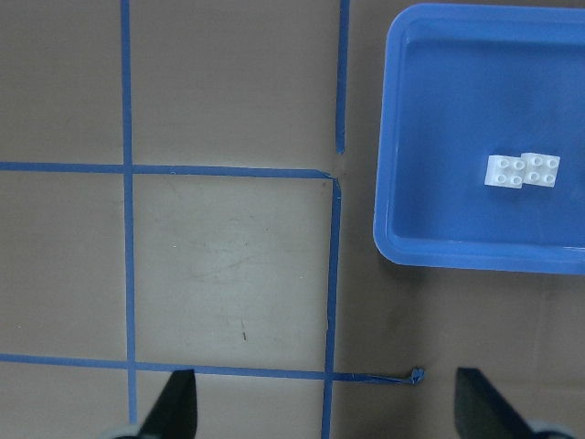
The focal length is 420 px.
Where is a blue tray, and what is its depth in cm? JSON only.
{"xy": [484, 81], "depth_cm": 45.5}
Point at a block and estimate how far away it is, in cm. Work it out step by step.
Pixel: (541, 166)
Edge pixels: (526, 167), (556, 172)
Size in the image = sqrt((556 - 526)^2 + (172 - 167)^2) = 30 px
Actual size: about 3.2 cm
Distance = focal length * actual size / size in the image = 420 * 3.2 / 30 = 44.8 cm
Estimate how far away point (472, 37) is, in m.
0.447
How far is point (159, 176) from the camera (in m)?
0.490
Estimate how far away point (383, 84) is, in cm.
46.3
